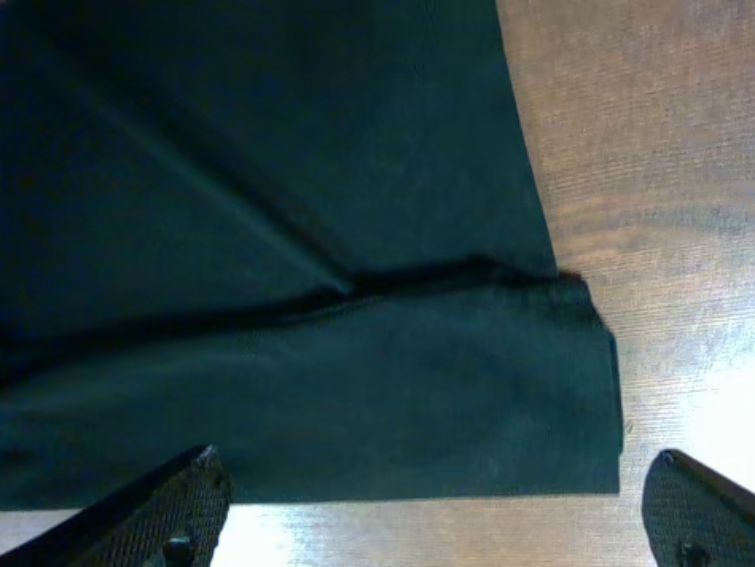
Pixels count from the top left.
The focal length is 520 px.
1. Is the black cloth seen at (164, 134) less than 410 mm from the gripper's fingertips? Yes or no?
Yes.
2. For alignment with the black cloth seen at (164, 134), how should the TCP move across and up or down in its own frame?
Left 152 mm, then up 29 mm.
